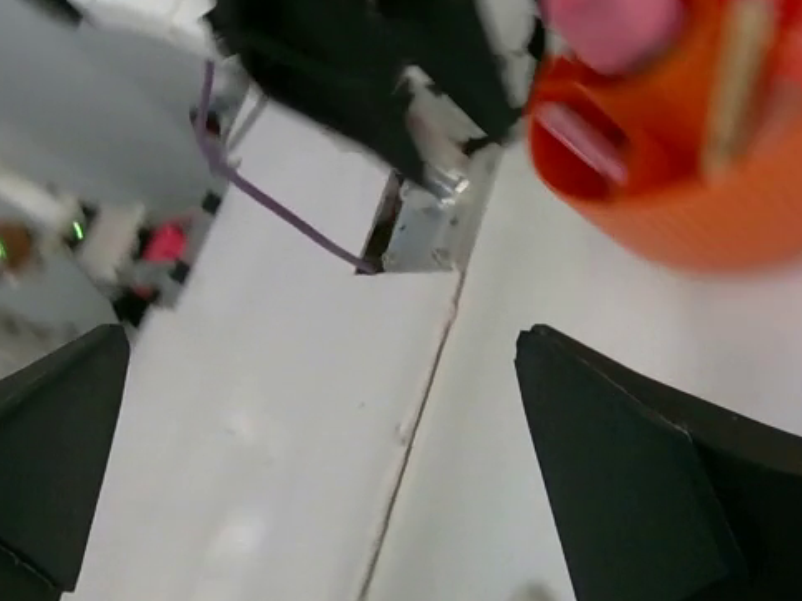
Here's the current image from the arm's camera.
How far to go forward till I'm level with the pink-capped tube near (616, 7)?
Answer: 15.5 cm forward.
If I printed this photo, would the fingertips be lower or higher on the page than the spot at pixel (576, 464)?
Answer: In the photo, the fingertips appear higher than the spot at pixel (576, 464).
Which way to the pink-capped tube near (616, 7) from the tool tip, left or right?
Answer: Should be right.
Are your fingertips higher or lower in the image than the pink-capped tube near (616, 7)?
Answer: In the image, the fingertips appear lower than the pink-capped tube near (616, 7).
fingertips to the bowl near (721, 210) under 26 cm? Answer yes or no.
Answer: yes
